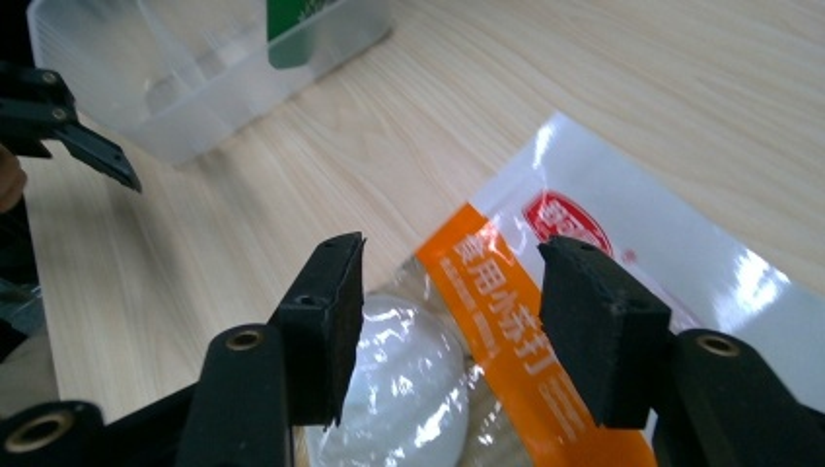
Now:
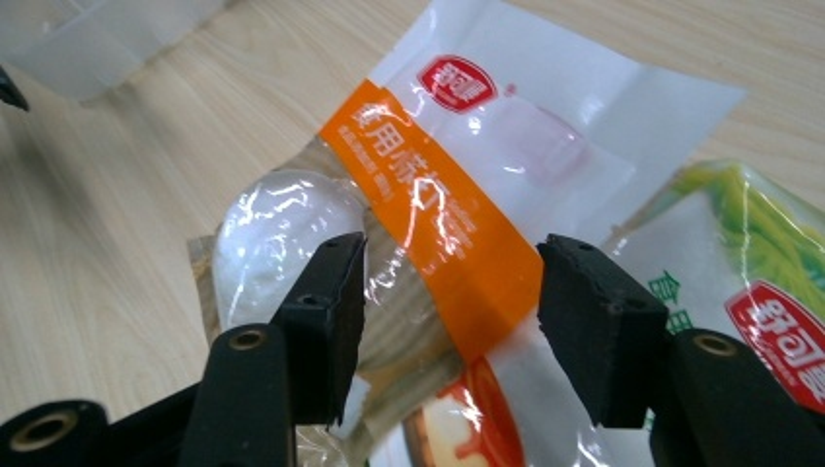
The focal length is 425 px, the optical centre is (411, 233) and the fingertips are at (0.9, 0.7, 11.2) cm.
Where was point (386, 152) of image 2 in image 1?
[487, 290]
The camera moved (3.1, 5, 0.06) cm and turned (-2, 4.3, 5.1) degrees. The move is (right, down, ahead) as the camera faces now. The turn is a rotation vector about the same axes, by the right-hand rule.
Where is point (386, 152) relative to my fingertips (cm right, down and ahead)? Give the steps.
Match in image 1: (487, 290)
Lens distortion: small
Corrected for the turn = (487, 290) rotated by (2, -4.3, -5.1) degrees = (458, 269)
Parallax in y = 269 − 152 = 117 px
Pixels from centre = 269 − 233 = 36 px
Depth = (focal length × move down − pixels from centre × move ahead) / parallax = (425 × 5 − 36 × 0.06) / 117 = (2125 − 2.16) / 117 = 2122.84 / 117 = 18.1 cm
Right of the camera = (x − centre x) × depth / focal length = (386 − 411) × 18.1 / 425 = -1.1 cm
Down from the camera = (y − centre y) × depth / focal length = (152 − 233) × 18.1 / 425 = -3.4 cm
Offset = (right, down, depth) − fingertips = (-1.1, -3.4, 18.1) − (0.9, 0.7, 11.2) = (-2.0, -4.1, 6.9) cm
Is that point where the fingertips would close? no
